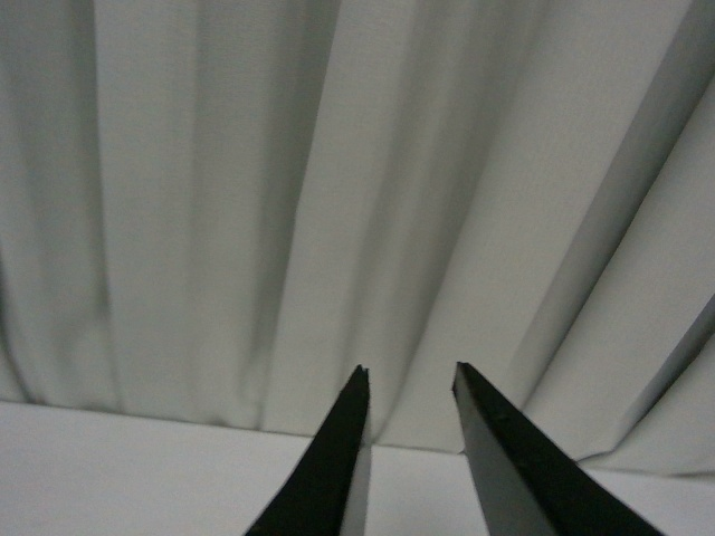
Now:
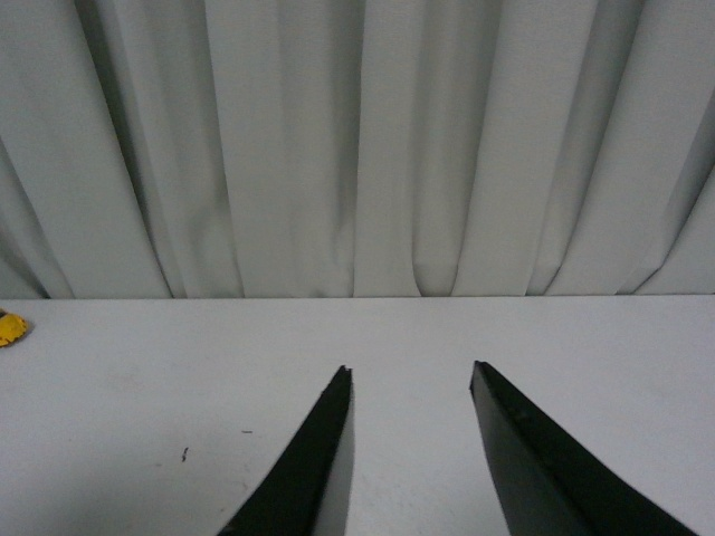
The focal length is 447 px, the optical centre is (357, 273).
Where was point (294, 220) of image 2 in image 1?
[194, 349]
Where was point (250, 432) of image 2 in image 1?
out of view
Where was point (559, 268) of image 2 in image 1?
hidden
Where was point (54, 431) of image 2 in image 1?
out of view
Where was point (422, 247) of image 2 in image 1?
hidden
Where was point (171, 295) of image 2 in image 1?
[27, 399]
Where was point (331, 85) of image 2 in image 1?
[260, 213]
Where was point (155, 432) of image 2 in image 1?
out of view
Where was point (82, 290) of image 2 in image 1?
out of view
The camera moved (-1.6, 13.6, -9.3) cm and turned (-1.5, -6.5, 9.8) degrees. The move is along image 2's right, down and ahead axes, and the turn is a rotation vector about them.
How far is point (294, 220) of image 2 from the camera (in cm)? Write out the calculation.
Match in image 1: (194, 349)
Lens distortion: small
With the camera's turn undone = (194, 349) rotated by (1.5, 6.5, -9.8) degrees = (263, 356)
Disparity in y = 356 − 220 = 136 px
Pixels from centre = 356 − 273 = 83 px
Depth = (focal length × move down − pixels from centre × move ahead) / disparity = (447 × 13.6 − 83 × (-9.3)) / 136 = (6079.2 − (-771.9)) / 136 = 6851.1 / 136 = 50.4 cm
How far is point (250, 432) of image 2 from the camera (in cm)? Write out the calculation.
Match in image 1: out of view, so can't triangulate
Depth by eye ≈ 39.8 cm
